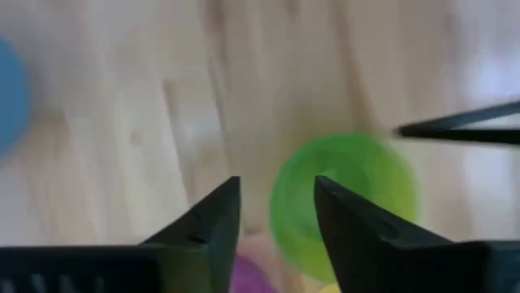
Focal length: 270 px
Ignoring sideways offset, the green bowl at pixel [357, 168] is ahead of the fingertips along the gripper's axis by 13 cm.
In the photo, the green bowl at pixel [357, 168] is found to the right of the gripper.
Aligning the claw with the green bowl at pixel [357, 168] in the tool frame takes 8 cm to the right and 5 cm down.
